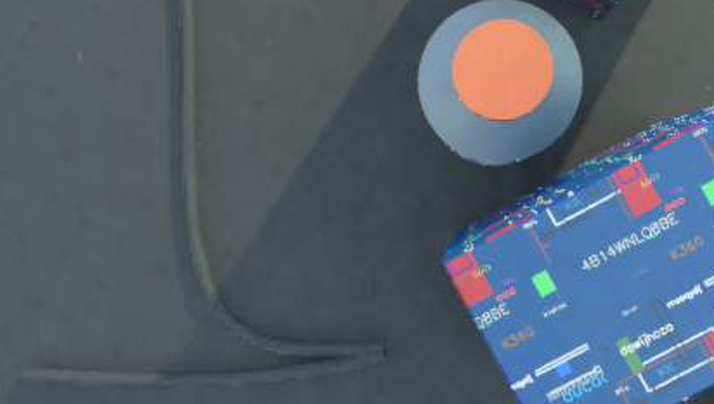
Input: Estimate the depth separation of the surface at <307, 207> relative to the bottle at pixel <499, 80>.
a. 13.7 centimeters
b. 28.9 centimeters
c. 41.9 centimeters
d. 19.9 centimeters
Output: a
Input: Estimate the depth separation of the surface at <680, 101> relative to the surface at <558, 236>.
a. 30.2 centimeters
b. 59.9 centimeters
c. 15.3 centimeters
Output: c
Input: Estimate the depth separation of the surface at <444, 113> relative to the box at pixel <650, 274>.
a. 0.7 centimeters
b. 1.5 centimeters
c. 3.1 centimeters
d. 6.5 centimeters
Output: d
Input: what is distance of the surface at <463, 345> to the camera
a. 26.2 centimeters
b. 47.4 centimeters
c. 86.0 centimeters
Output: b
Input: Could you tell me how far apart the box at pixel <650, 274> and the bottle at pixel <499, 80> really are?
a. 5.3 centimeters
b. 7.5 centimeters
c. 10.6 centimeters
d. 3.7 centimeters
Output: b
Input: Camera distance of the surface at <543, 177>?
a. 24.8 centimeters
b. 13.1 centimeters
c. 47.0 centimeters
d. 88.9 centimeters
Output: c
